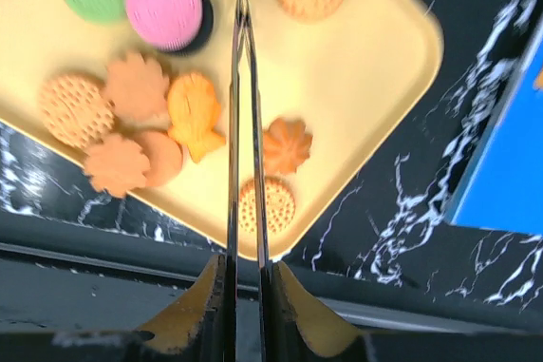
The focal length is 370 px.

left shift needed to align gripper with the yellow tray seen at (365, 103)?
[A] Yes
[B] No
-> B
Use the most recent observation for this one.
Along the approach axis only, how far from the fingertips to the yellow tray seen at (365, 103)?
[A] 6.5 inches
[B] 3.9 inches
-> A
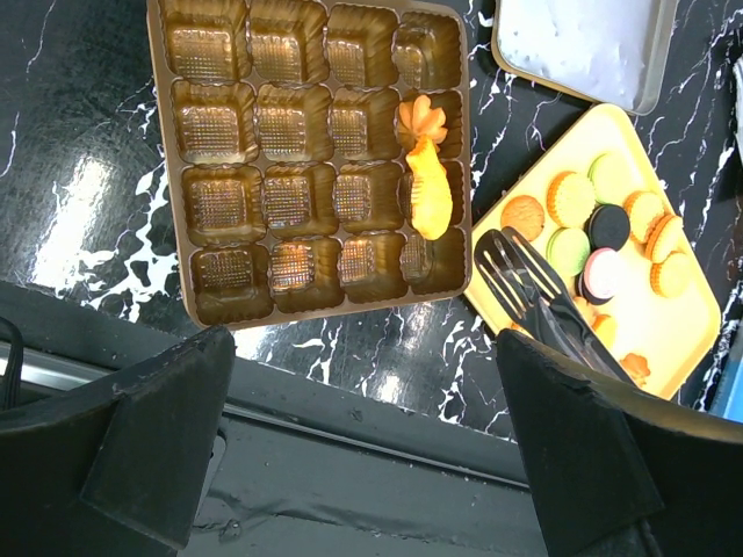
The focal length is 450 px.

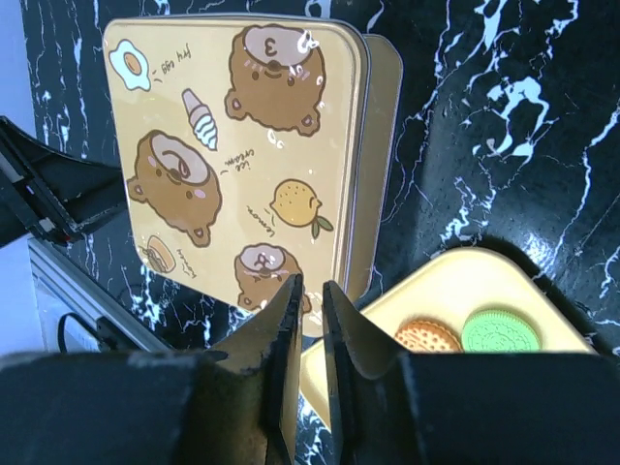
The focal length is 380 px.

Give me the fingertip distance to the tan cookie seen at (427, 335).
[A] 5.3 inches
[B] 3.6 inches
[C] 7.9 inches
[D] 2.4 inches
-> A
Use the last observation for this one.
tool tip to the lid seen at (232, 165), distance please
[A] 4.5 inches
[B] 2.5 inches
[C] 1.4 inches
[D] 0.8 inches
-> A
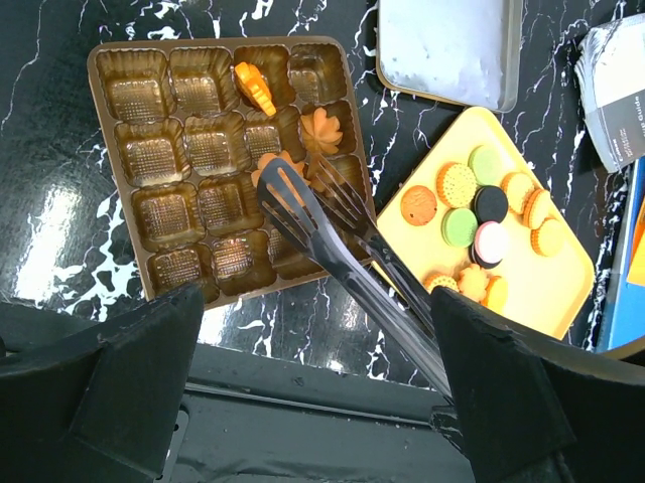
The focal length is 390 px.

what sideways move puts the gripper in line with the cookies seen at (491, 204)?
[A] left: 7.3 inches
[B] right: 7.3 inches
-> B
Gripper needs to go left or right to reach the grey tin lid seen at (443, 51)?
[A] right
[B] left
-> A
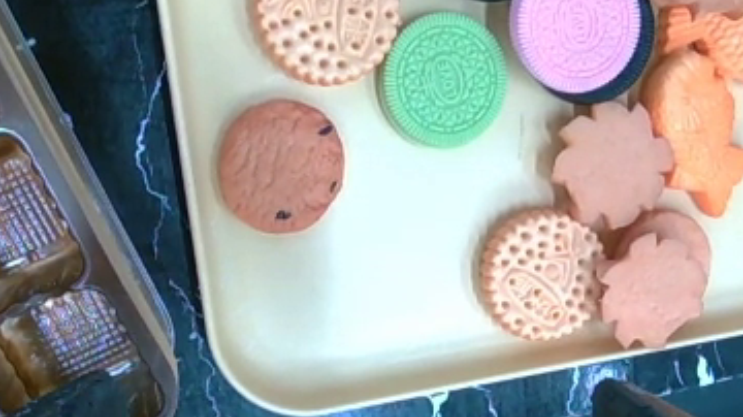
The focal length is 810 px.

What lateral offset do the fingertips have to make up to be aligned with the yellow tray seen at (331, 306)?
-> left: 0.5 inches
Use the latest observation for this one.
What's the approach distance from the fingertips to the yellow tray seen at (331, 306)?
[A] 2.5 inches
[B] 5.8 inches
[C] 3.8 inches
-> C
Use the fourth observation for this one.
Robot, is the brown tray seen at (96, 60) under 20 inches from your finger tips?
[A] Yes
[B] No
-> A
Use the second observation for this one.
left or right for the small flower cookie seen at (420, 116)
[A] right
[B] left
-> A
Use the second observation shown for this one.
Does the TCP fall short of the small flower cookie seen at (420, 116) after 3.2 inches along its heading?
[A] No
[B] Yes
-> B
